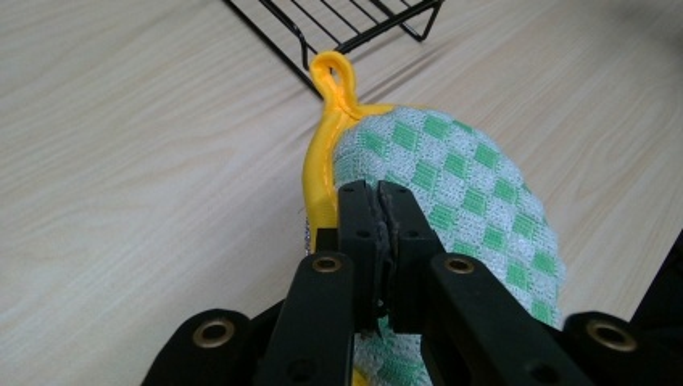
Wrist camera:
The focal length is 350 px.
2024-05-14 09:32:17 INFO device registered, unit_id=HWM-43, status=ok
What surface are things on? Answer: They are on a pale surface with a light wood grain.
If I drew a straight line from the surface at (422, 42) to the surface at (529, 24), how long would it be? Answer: approximately 11.2 centimetres
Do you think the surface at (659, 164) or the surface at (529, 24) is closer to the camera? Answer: the surface at (659, 164)
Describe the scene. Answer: A black robotic gripper is over a rounded green and white checked pad with yellow trim and a hanging loop. The pad lies on a pale wood-grain surface, and part of a black wire rack is visible at the top.
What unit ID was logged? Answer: The logged unit ID is HWM-43.
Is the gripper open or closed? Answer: Closed, or nearly so.
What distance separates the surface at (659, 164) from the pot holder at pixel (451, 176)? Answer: approximately 22.4 centimetres
